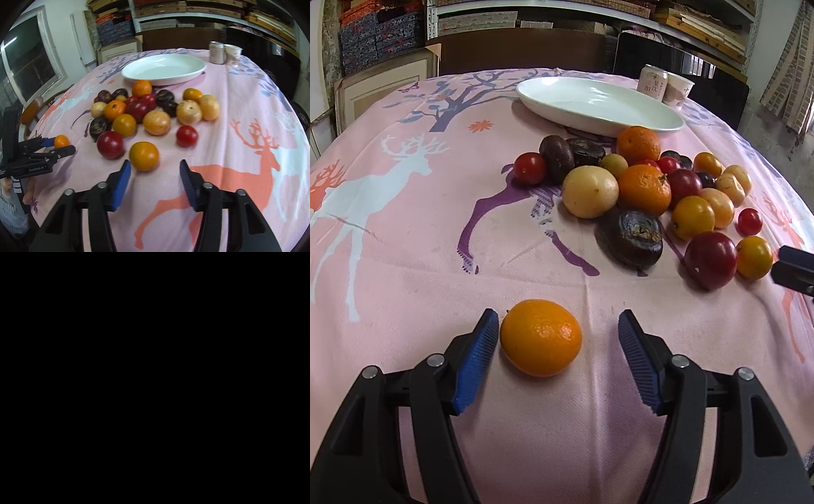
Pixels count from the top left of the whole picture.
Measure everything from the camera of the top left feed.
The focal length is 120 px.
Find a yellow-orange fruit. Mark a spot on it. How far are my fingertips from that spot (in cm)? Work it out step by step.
Where the fingertips would meet: at (156, 165), depth ≈ 12.9 cm
Yellow-orange fruit: at (143, 156), depth ≈ 13.4 cm
Forward = object depth - fingertip depth = 13.4 - 12.9 = 0.5 cm
Right of the fingertips ≈ -1.4 cm
Down from the fingertips ≈ -0.9 cm
Distance = √(forward² + right² + down²) = √(0.5² + (-1.4)² + (-0.9)²) = 1.7 cm
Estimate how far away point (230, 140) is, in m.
0.15
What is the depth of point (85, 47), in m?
1.03
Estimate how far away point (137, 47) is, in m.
1.04
